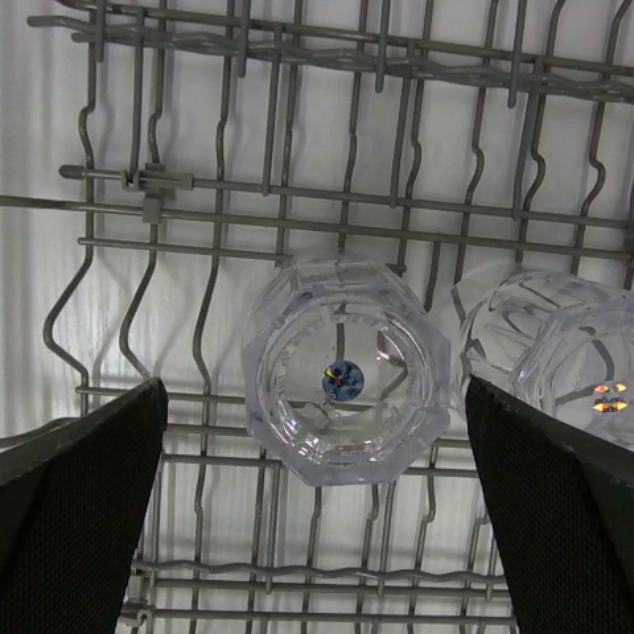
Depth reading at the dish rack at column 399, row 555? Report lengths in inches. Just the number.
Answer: 10.7
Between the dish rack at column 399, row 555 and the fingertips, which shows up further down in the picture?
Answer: the dish rack at column 399, row 555
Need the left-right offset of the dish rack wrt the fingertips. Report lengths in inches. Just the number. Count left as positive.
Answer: -1.7
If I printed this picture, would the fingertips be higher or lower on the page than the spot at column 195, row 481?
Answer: higher
